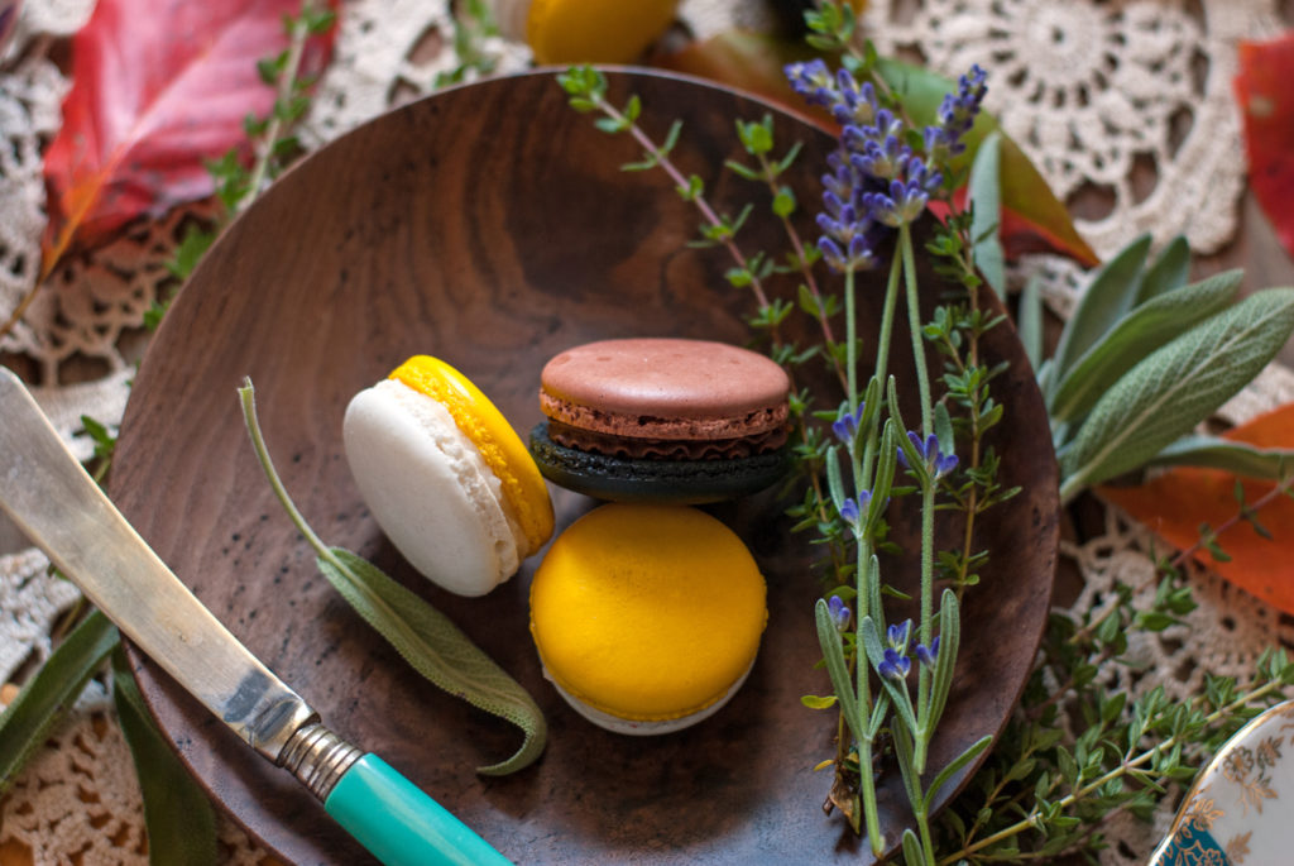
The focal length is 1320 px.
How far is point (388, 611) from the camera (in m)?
0.243
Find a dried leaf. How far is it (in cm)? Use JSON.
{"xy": [920, 100], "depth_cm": 28.3}
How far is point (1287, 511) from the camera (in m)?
0.267
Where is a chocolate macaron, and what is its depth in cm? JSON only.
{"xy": [662, 421], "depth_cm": 22.7}
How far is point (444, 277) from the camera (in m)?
0.274
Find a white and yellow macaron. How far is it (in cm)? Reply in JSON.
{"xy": [445, 477], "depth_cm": 23.3}
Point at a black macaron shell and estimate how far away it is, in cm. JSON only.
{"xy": [655, 475], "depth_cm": 22.9}
